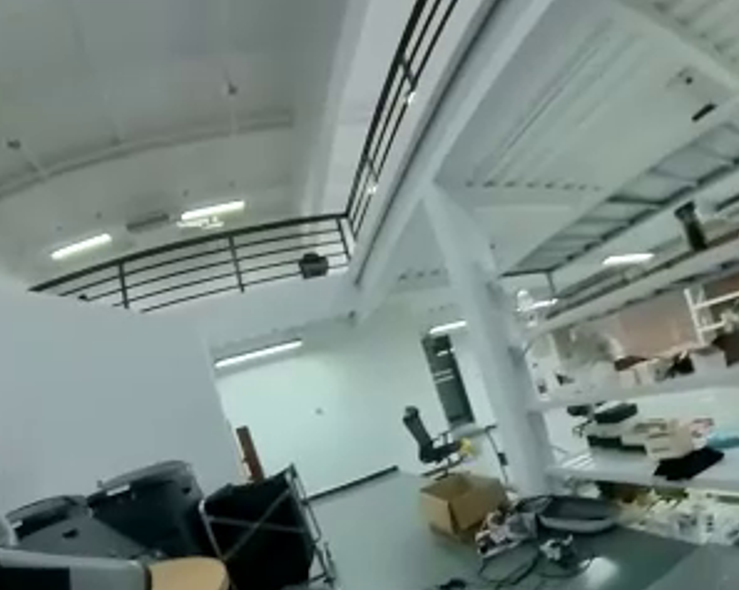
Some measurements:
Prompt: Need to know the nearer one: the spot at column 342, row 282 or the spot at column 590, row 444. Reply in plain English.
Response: Looks like the spot at column 590, row 444.

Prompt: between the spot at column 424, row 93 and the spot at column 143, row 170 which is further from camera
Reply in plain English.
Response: The spot at column 143, row 170 is further away.

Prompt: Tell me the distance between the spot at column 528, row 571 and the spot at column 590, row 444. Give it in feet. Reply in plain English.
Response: They're about 3.4ft apart.

